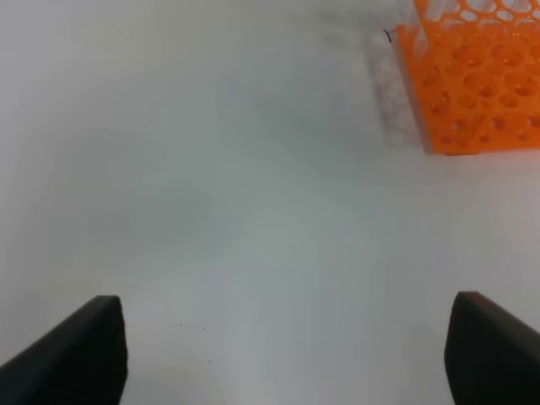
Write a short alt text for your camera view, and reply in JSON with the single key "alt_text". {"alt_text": "An orange perforated object on a pale glossy surface, with two dark gripper fingertips at the bottom corners."}
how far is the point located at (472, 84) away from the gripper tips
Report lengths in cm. roughly 35.1 cm
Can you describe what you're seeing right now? I see a mostly bare, pale grey surface with part of an orange object full of holes at the top right, and my two dark gripper fingers at the lower corners.
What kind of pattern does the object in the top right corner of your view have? It has a pattern of many closely spaced rounded holes.
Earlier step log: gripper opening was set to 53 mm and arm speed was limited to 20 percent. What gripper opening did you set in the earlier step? The gripper opening was set to 53 mm.
